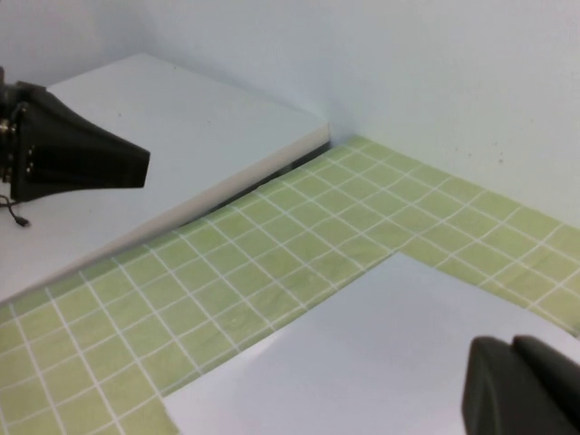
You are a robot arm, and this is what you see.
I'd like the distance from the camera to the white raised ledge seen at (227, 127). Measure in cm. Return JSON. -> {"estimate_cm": 90.3}
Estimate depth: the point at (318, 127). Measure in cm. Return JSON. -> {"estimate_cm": 85.4}
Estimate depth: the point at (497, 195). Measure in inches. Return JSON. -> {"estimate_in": 24.9}
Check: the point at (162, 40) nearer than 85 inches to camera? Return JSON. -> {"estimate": true}
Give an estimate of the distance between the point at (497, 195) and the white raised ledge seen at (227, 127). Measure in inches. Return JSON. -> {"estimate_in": 17.8}
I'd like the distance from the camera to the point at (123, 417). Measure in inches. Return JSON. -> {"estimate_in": 18.6}
